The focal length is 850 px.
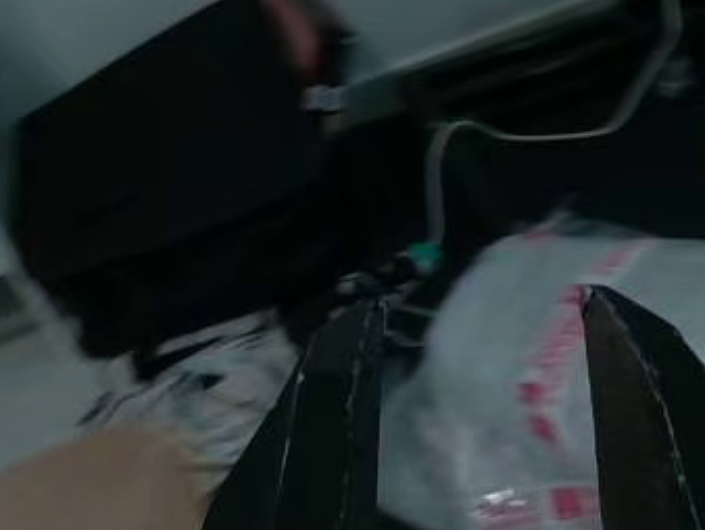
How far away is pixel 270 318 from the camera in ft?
4.175

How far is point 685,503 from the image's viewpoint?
7.2 cm

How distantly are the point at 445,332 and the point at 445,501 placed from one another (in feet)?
0.621

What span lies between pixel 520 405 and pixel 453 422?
10.2 centimetres

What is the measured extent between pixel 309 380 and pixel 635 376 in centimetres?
3.4

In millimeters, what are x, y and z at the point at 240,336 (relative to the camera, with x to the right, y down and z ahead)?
(-156, 104, 1264)

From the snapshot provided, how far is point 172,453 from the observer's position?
312 mm

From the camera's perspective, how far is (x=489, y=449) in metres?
0.902

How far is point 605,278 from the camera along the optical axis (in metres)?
0.851

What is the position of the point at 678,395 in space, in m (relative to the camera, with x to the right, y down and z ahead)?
(0.032, 0.013, 0.082)

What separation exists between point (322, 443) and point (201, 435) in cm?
112.0

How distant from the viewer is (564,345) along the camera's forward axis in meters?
0.834

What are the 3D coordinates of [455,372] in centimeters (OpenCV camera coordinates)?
(11.0, 11.2, 89.6)

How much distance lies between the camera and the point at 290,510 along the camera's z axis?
0.073m

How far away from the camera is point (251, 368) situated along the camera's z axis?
121.8 centimetres

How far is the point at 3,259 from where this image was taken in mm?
1233
